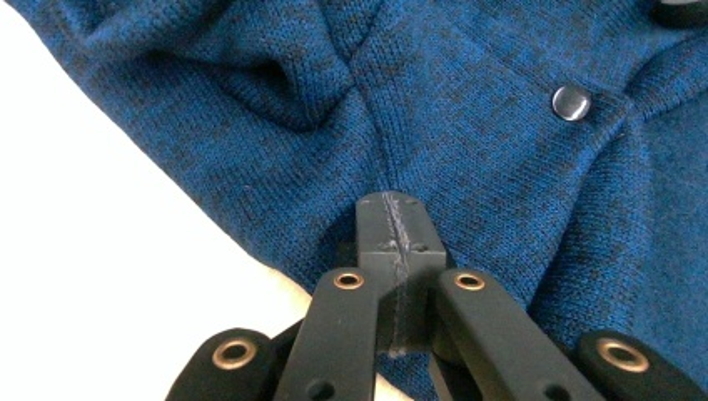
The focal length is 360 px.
<question>I'd like the distance from the camera to point x=443, y=47. A rough figure will do. Tell me briefly.</question>
<answer>About 133 millimeters from the camera.</answer>
<question>What depth does the camera see point x=535, y=25 at? A rough figure will do. Tell me briefly.</question>
<answer>Looks like 147 millimeters.</answer>
<question>I'd like the distance from the camera to point x=268, y=239. A rough figure will do. Tell me briefly.</question>
<answer>115 millimeters from the camera.</answer>
